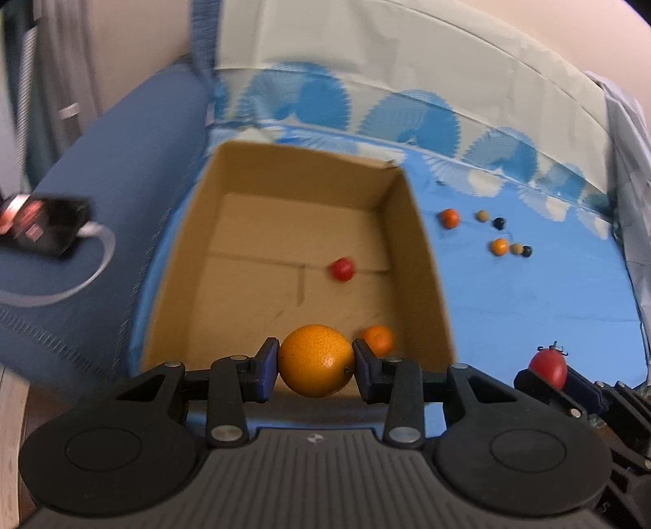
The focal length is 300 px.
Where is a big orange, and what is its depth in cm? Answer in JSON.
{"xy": [315, 357], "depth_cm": 12.4}
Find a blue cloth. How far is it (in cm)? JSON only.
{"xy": [138, 158], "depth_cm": 34.8}
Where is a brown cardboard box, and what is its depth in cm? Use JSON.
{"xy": [272, 213], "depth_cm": 46.9}
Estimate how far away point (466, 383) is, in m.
0.081
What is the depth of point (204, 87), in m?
0.537
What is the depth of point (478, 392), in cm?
8.1
